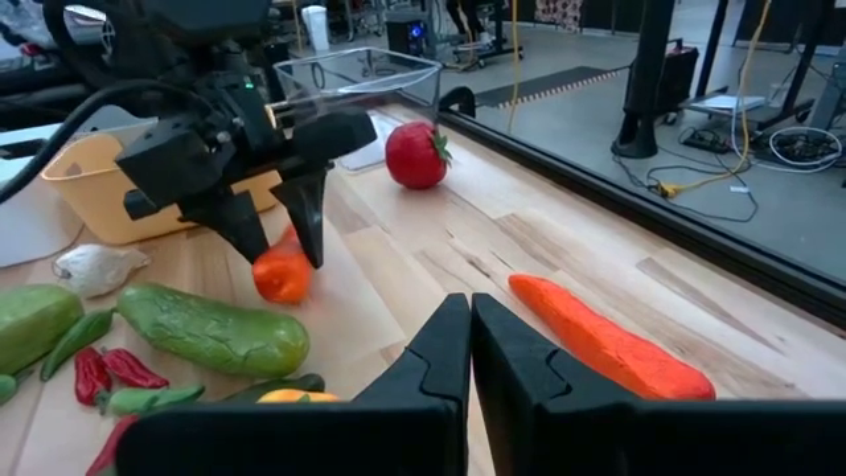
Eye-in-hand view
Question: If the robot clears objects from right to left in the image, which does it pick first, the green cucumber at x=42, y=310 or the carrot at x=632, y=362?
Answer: the carrot

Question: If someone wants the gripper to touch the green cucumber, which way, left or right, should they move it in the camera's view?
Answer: left

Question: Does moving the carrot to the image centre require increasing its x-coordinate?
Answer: no

